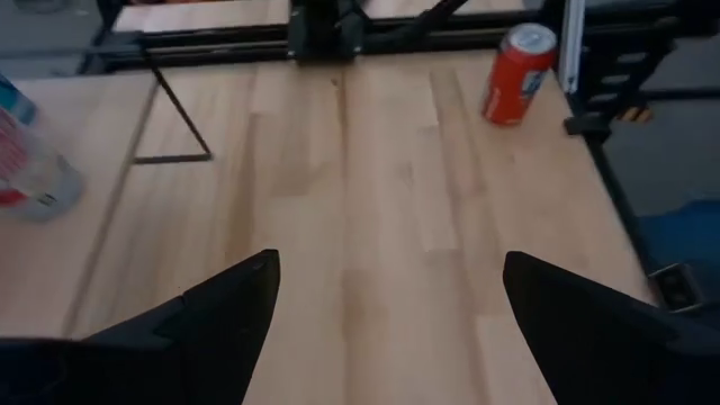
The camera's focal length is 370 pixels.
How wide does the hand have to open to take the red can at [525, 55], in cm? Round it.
~6 cm
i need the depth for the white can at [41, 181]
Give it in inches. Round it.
~11 in
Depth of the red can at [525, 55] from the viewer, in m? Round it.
~0.42 m
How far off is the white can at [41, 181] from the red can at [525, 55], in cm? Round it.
~48 cm
